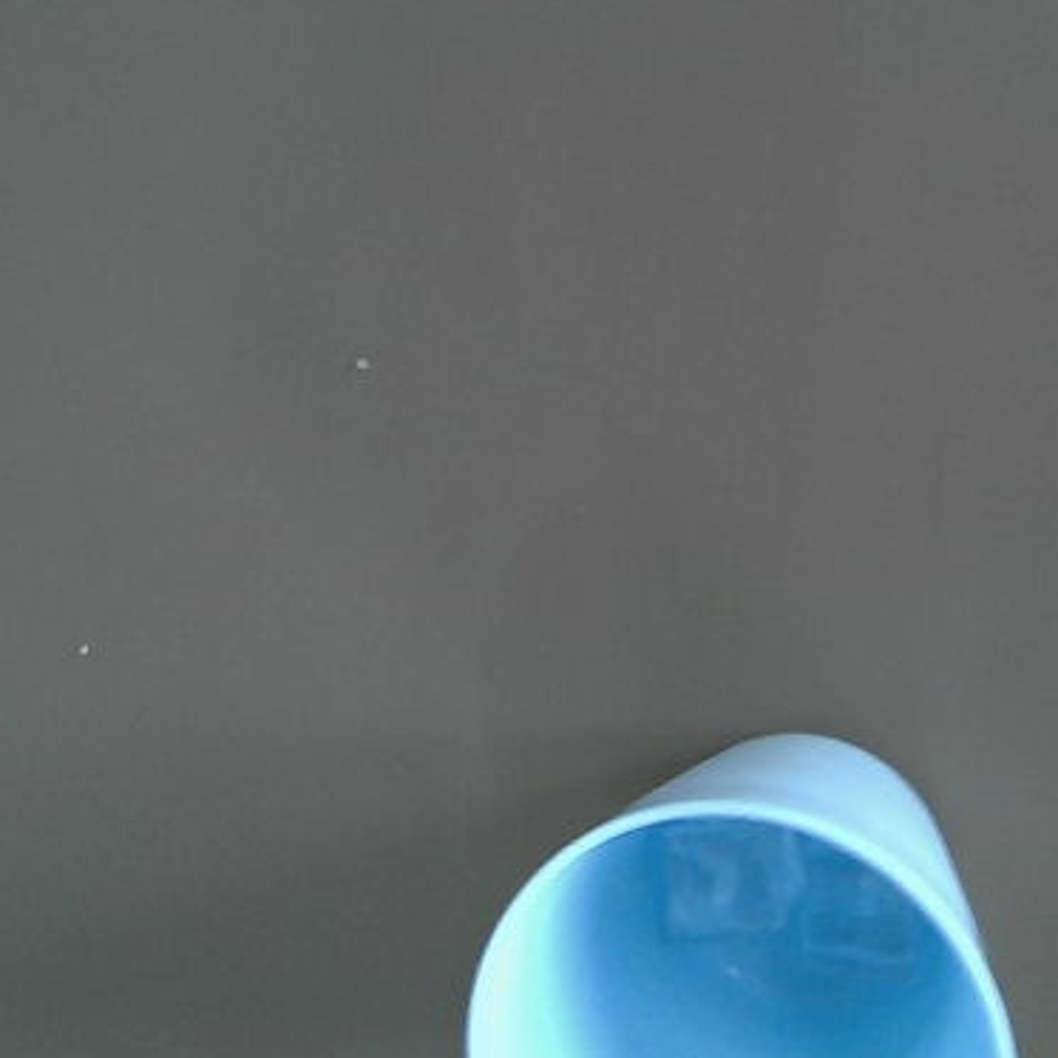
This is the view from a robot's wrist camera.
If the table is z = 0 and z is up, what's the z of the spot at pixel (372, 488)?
0 millimeters
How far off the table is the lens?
260 millimeters
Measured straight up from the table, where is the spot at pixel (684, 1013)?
24 millimeters
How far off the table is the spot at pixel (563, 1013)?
57 millimeters
